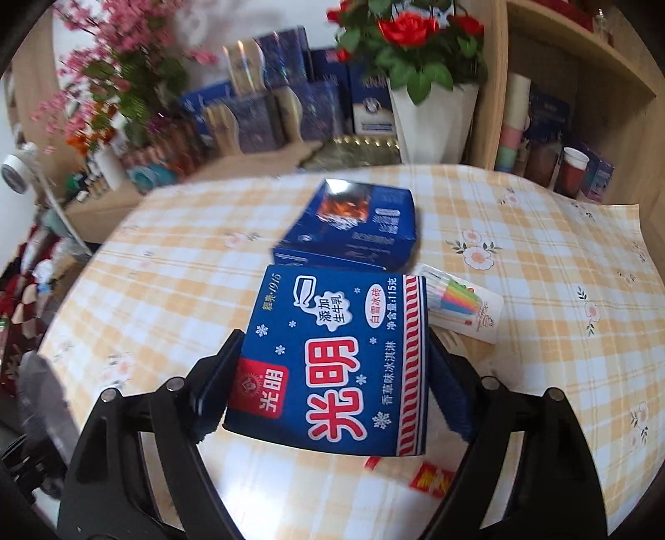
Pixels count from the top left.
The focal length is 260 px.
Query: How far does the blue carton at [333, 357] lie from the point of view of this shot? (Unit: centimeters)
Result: 9.4cm
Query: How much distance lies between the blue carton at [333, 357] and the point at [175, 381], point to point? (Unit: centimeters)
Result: 5.9cm
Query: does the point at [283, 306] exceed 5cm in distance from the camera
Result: Yes
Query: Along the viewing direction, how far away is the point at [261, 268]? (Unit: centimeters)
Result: 28.9cm
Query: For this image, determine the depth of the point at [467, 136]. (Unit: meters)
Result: 0.390m
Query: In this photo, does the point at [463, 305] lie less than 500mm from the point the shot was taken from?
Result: Yes
